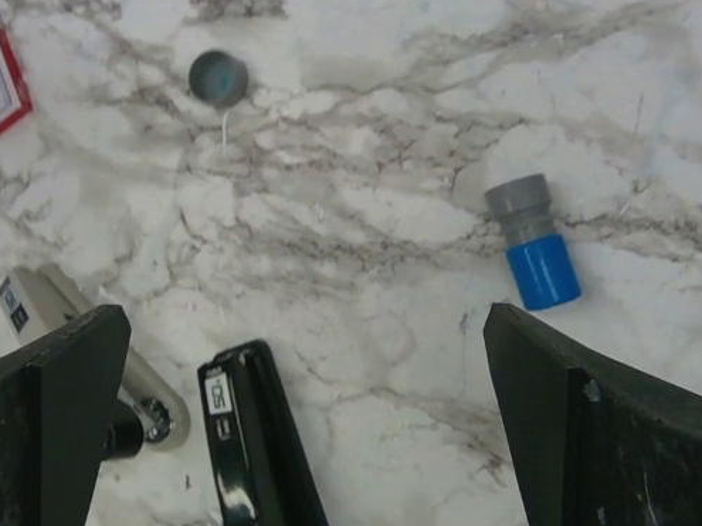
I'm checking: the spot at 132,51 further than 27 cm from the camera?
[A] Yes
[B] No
[A]
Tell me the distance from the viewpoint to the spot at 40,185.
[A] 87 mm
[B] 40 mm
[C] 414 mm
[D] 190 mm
[C]
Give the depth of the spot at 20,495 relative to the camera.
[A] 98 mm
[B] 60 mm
[A]
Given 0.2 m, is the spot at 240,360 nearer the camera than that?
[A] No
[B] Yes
[A]
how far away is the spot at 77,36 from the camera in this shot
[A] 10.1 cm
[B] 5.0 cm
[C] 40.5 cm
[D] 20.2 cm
[C]
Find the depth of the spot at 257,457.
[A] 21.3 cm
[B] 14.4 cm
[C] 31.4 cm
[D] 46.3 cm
[C]
